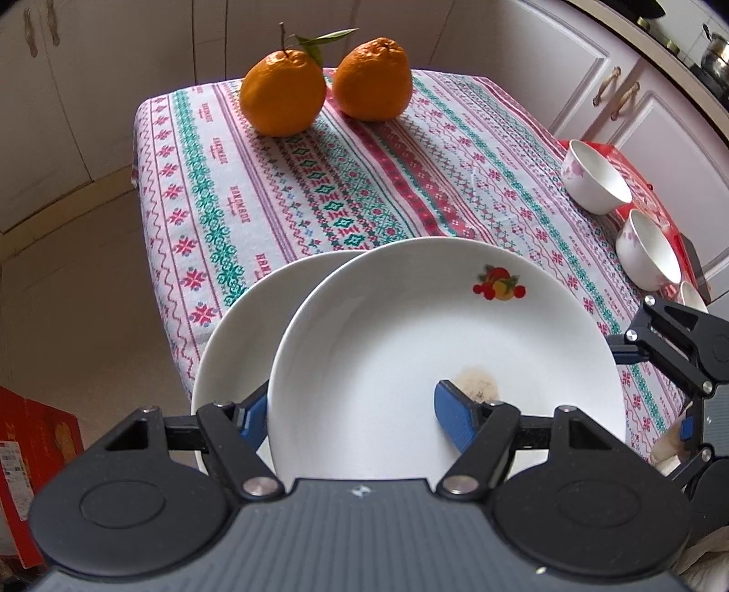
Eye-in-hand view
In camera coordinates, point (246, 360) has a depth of six inches.
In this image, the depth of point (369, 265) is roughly six inches.
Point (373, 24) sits thirty-one inches from the camera.
